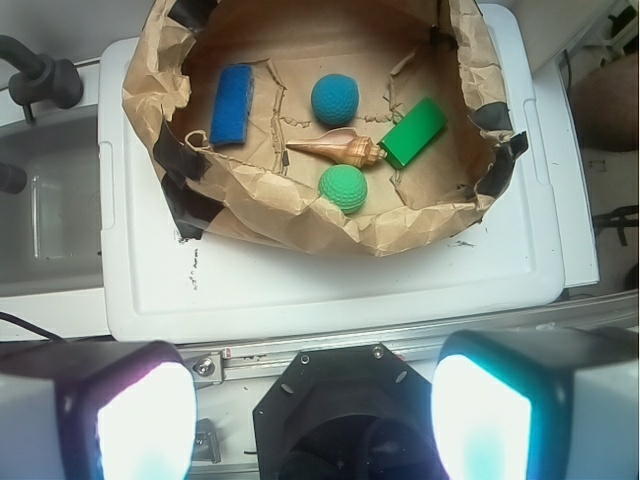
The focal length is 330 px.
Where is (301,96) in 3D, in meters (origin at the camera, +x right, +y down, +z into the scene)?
(-0.002, -0.138, 0.304)

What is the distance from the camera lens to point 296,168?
0.298 meters

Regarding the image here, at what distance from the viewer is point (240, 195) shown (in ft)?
0.617

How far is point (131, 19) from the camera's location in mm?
298

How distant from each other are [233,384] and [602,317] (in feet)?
1.138

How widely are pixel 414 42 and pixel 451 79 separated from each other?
0.051m

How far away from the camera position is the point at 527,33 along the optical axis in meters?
0.294

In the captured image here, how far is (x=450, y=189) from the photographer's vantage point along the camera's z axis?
0.294m

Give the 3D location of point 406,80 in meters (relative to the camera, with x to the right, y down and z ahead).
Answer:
(0.096, -0.153, 0.302)

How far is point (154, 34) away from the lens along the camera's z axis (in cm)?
20.3

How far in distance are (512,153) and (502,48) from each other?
199 mm

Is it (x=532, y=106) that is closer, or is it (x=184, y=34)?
(x=184, y=34)

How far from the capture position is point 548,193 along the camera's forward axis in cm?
29.2

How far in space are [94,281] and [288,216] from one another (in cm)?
22.1

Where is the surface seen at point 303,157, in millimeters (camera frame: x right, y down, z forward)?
(0, -79, 299)

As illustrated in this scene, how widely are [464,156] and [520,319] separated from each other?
154 mm

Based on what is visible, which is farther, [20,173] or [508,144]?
[20,173]

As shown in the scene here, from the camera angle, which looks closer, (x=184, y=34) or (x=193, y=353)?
(x=184, y=34)

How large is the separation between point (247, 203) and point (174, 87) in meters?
0.095

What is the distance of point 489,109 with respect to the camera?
197 millimetres

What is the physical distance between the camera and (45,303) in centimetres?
29.6
